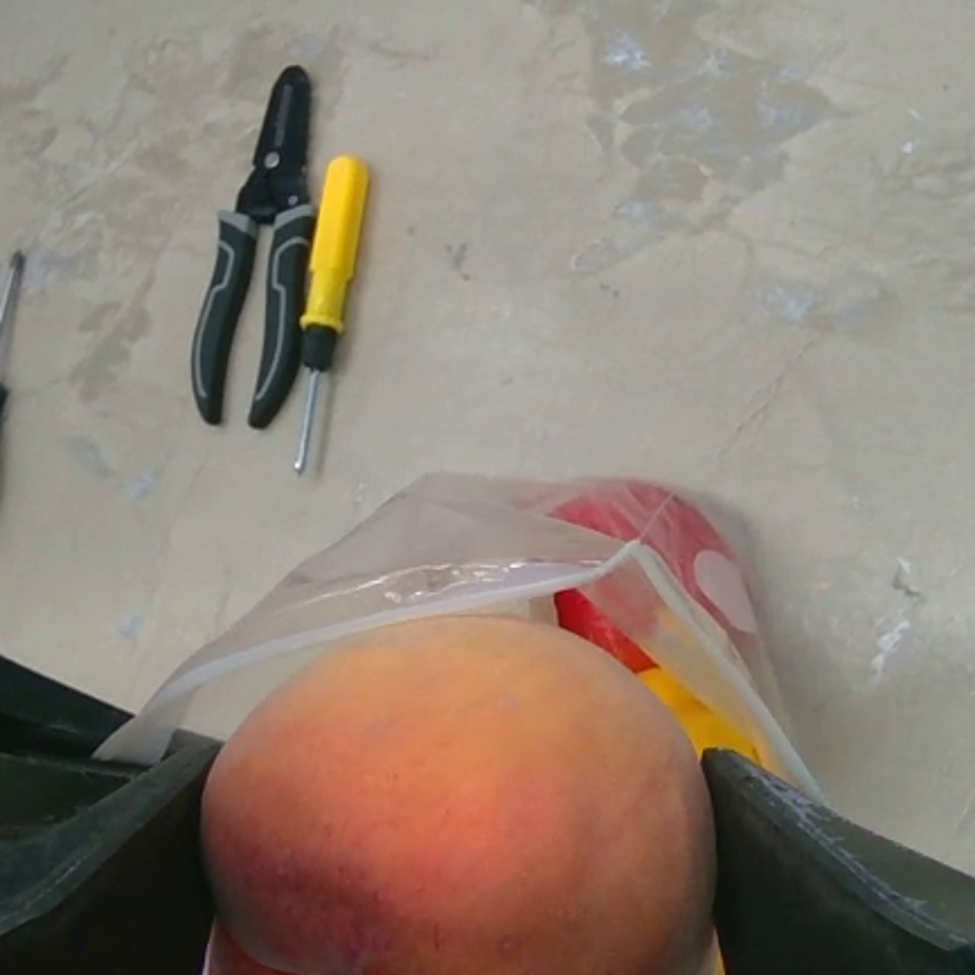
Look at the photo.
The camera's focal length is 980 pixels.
The straight-line distance between the gripper tips and the yellow-handled screwdriver seen at (347, 181) is 0.354 meters.
